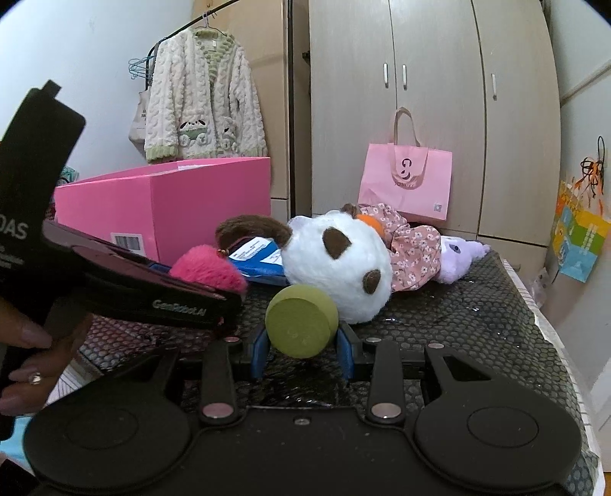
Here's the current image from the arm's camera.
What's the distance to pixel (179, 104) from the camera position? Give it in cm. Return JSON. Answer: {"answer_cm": 87.3}
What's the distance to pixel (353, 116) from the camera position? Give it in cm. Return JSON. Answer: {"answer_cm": 97.9}
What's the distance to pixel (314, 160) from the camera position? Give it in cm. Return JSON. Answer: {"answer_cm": 111.6}
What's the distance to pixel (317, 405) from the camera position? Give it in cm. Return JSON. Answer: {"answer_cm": 13.3}
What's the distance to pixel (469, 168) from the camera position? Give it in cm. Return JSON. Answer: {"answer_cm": 87.4}
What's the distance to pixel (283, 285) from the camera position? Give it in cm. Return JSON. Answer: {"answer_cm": 25.6}
